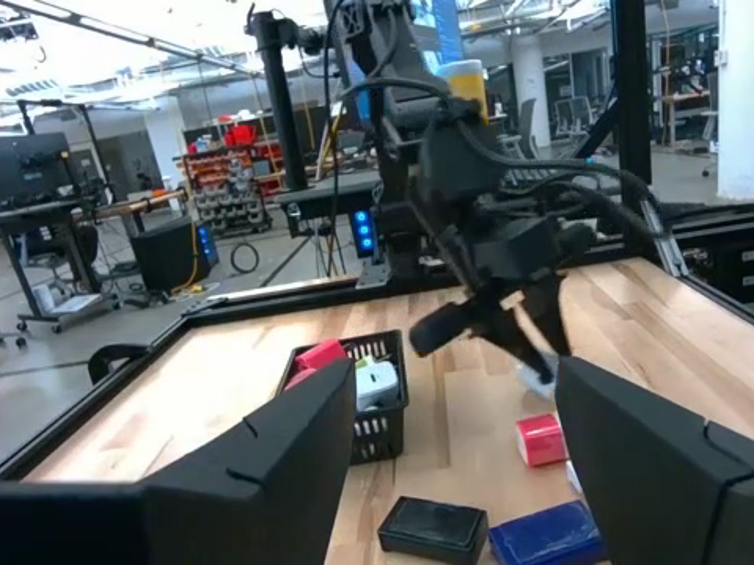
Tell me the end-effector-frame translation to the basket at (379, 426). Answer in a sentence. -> Measured from the fingertips in gripper coordinates, the basket at (379, 426) lies 37 millimetres left, 177 millimetres down and 233 millimetres forward.
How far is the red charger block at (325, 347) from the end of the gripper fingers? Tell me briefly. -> Around 393 millimetres, I'd say.
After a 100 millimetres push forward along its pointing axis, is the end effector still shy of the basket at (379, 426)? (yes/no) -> Yes.
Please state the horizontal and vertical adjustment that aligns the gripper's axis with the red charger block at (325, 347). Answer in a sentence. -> The gripper should go 95 millimetres left and 166 millimetres down.
